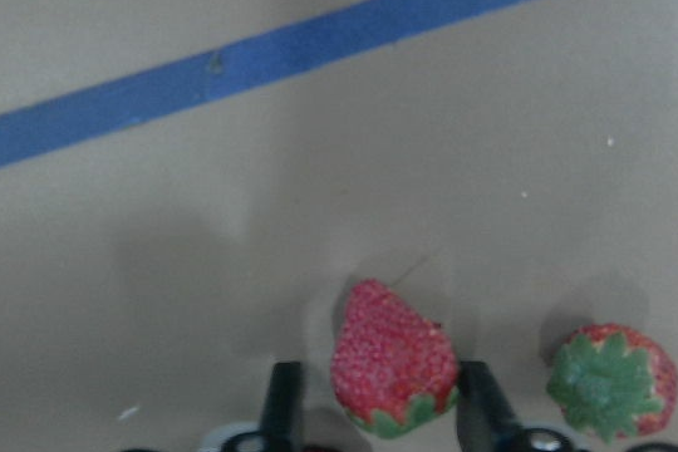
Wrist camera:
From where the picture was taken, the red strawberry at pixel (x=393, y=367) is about 130 millimeters away.
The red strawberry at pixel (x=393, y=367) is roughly 30 millimeters across.
